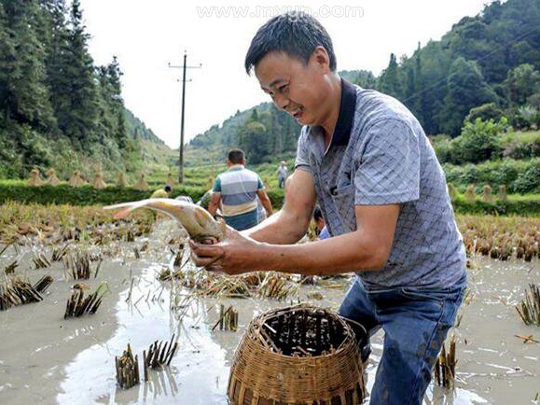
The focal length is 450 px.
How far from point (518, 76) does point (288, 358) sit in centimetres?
5561

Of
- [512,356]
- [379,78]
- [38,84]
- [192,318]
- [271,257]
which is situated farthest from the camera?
[379,78]

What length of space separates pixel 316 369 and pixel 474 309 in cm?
305

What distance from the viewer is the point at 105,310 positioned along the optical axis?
13.6ft

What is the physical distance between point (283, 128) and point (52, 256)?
60148 mm

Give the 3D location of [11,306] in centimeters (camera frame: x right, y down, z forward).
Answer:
(-235, 94, 414)

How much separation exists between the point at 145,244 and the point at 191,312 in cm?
327

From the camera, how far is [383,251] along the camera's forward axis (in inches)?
58.3

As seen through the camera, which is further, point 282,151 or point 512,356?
point 282,151

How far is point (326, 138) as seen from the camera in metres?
1.87

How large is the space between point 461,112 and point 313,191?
5262 cm

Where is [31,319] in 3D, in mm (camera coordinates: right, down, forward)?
(-2033, 997, 3880)

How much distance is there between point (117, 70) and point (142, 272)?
51078mm

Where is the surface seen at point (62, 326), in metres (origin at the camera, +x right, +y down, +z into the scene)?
(-1.70, 1.01, 3.72)

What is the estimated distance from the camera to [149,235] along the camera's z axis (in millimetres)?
9349

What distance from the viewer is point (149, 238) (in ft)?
29.4

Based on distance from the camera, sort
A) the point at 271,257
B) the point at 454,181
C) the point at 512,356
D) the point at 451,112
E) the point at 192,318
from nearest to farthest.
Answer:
the point at 271,257
the point at 512,356
the point at 192,318
the point at 454,181
the point at 451,112

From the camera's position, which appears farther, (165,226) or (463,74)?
(463,74)

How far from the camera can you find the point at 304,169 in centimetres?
211

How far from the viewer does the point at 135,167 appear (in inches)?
1711

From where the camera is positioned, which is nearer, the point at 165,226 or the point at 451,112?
the point at 165,226

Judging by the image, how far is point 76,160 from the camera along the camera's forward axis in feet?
105

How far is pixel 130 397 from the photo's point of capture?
8.72 feet
